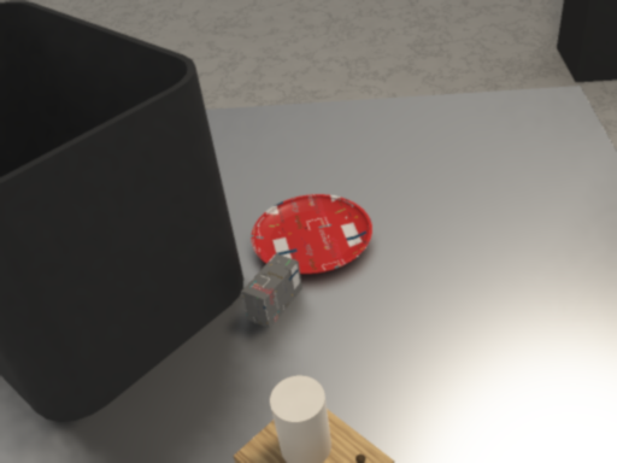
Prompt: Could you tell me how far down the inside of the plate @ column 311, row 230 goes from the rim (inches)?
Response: Approx. 0.3 inches.

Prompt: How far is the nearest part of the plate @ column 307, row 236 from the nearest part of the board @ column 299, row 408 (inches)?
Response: Approx. 5.7 inches.

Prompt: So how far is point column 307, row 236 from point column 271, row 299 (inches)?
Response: Approx. 5.0 inches.

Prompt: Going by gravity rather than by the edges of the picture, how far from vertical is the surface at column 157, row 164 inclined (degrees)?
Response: Approx. 0 deg.

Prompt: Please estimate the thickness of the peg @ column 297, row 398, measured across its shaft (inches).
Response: Approx. 1.6 inches.

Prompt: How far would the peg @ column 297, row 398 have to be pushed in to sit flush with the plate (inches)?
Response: Approx. 2.4 inches.

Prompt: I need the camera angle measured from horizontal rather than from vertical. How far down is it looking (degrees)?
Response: Approx. 40 deg.

